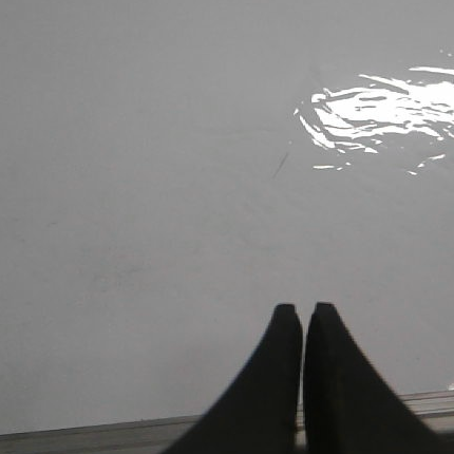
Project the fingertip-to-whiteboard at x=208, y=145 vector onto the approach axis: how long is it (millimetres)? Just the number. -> 196
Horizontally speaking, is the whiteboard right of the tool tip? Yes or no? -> No.
